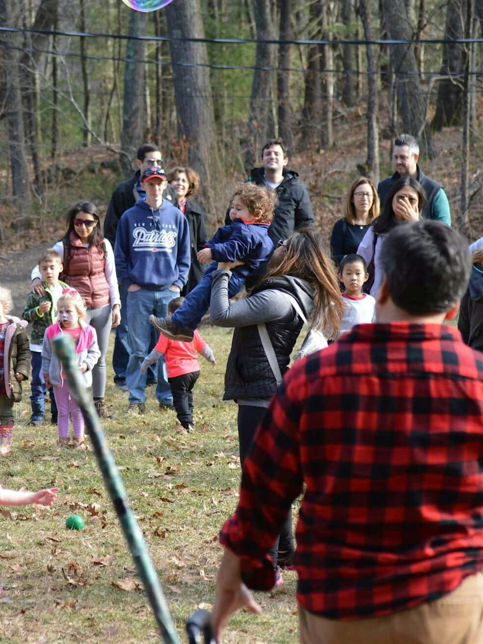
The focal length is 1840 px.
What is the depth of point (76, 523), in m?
12.390
